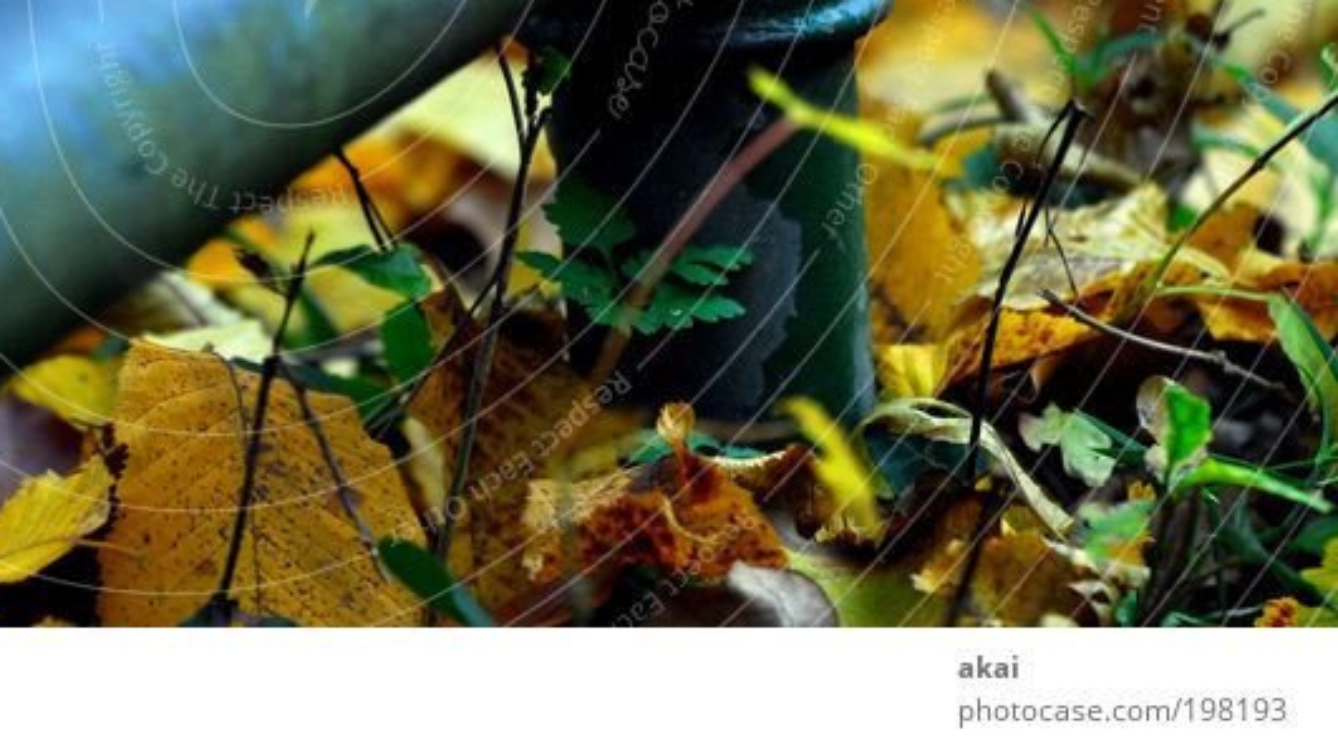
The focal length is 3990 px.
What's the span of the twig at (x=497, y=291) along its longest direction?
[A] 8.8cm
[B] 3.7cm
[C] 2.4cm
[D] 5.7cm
A
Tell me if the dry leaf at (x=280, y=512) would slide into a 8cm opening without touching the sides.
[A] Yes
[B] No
A
